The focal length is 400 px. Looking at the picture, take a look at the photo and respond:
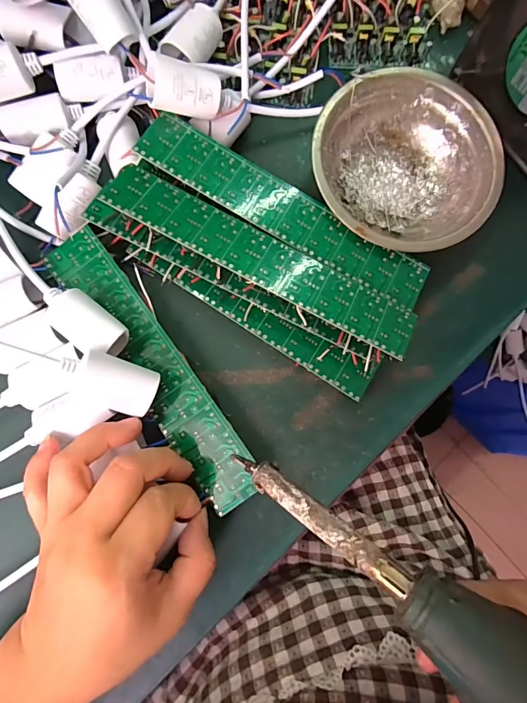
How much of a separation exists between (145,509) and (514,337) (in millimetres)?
725

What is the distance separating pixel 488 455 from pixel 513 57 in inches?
38.54

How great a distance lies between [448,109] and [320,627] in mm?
390

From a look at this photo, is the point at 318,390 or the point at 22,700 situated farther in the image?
the point at 318,390

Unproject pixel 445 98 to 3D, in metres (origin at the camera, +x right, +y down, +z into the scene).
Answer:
(0.128, -0.178, 0.281)

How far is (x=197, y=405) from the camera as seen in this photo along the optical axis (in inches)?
10.02

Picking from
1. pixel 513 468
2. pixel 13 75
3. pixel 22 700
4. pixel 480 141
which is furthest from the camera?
pixel 513 468

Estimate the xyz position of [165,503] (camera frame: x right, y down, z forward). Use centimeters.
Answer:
(-5.0, 7.8, 20.6)

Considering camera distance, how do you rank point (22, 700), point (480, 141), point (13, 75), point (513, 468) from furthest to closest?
1. point (513, 468)
2. point (480, 141)
3. point (13, 75)
4. point (22, 700)

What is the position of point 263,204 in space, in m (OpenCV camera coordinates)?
(0.000, -0.095, 0.260)

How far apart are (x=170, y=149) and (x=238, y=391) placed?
163mm

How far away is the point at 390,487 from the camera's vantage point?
36.9 cm

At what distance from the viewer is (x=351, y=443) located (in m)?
0.273

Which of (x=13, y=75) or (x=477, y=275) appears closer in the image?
(x=13, y=75)

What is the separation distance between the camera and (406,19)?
1.067ft

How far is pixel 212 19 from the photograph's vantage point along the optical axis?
0.917 ft

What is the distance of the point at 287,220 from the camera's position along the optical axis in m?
0.261

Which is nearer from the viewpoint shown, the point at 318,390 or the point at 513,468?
the point at 318,390

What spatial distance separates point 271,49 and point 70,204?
0.199 meters

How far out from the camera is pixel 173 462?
23.2 cm

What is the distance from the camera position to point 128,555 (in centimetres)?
18.8

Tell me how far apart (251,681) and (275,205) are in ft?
1.093

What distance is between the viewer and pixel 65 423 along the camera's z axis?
241 mm
